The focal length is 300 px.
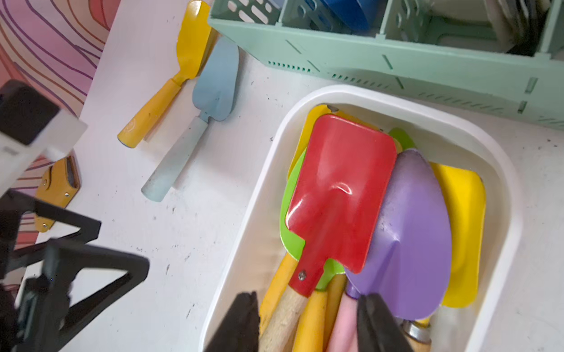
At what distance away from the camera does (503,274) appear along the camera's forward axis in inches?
5.79

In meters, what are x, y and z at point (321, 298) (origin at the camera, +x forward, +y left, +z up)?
(0.229, -0.030, -0.082)

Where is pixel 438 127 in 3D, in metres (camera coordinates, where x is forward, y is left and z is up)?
(0.181, -0.100, 0.029)

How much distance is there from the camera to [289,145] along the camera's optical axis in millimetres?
241

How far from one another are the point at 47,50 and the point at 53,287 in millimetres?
505

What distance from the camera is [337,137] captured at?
211 millimetres

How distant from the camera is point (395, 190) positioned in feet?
0.624

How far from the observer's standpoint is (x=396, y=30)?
0.184 metres

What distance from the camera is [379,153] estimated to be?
0.195 metres

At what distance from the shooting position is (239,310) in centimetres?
9.1

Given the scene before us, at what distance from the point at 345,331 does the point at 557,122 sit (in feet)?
0.635

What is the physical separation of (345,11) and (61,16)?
0.539 m

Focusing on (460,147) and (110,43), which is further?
(110,43)

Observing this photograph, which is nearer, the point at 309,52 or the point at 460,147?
the point at 460,147

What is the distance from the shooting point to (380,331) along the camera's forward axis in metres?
0.073

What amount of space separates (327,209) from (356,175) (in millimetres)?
33

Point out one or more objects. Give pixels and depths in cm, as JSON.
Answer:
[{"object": "file holder", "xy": [457, 70], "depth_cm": 16.2}, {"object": "pale blue shovel", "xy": [218, 85], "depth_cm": 36.4}, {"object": "yellow shovel", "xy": [191, 42], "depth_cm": 38.8}]

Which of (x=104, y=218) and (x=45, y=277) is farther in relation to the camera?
(x=104, y=218)
